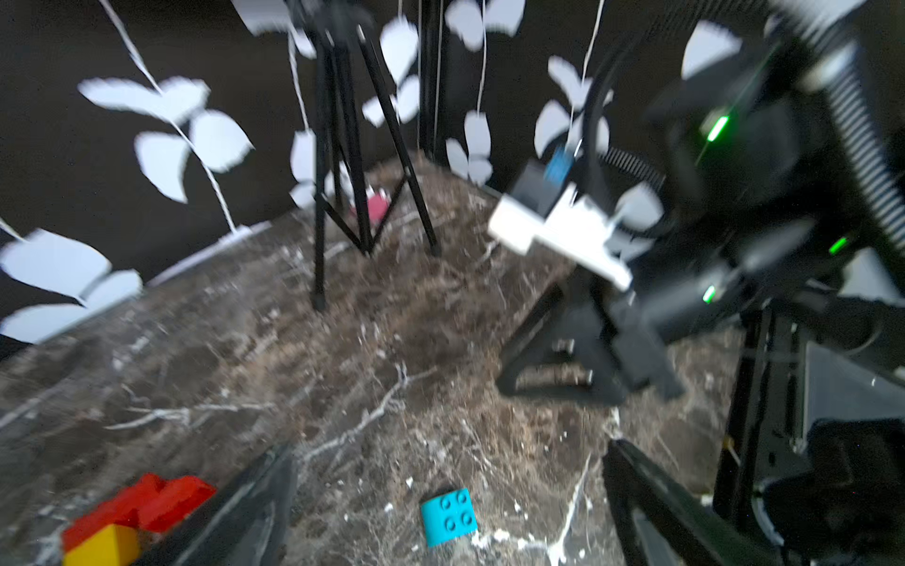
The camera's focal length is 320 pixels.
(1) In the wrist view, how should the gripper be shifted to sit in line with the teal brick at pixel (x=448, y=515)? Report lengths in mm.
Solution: right 4mm; down 238mm
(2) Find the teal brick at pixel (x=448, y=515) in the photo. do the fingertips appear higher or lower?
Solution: higher
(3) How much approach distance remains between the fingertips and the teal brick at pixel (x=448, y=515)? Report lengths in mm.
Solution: ~109mm
